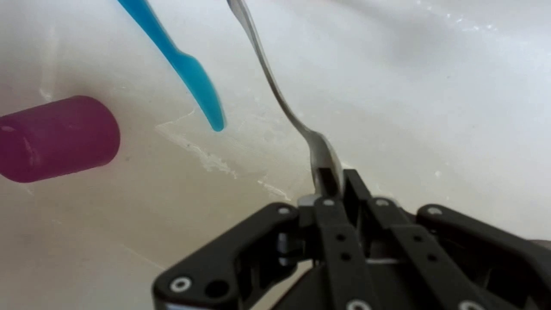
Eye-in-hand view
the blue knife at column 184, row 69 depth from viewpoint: 30.1 cm.
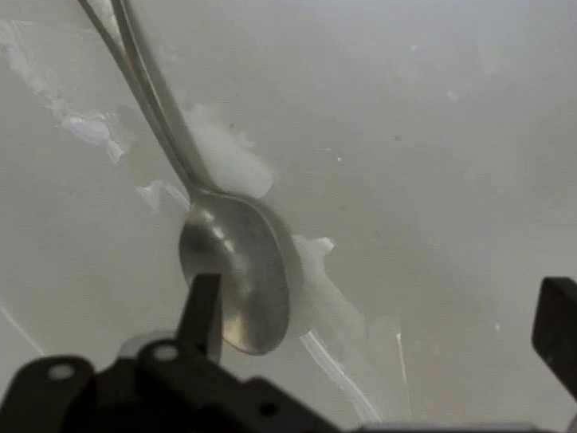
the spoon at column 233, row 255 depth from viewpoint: 22.1 cm.
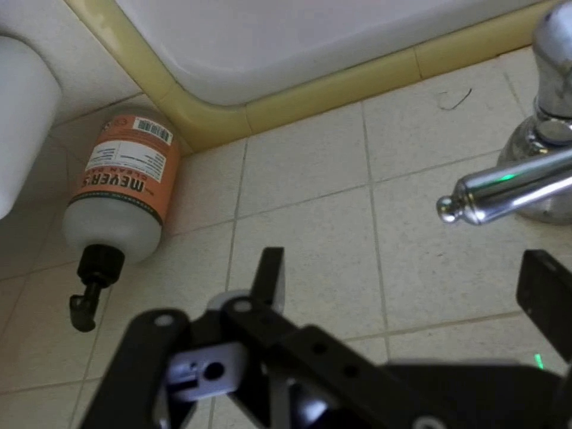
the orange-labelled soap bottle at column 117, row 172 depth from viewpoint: 32.8 cm.
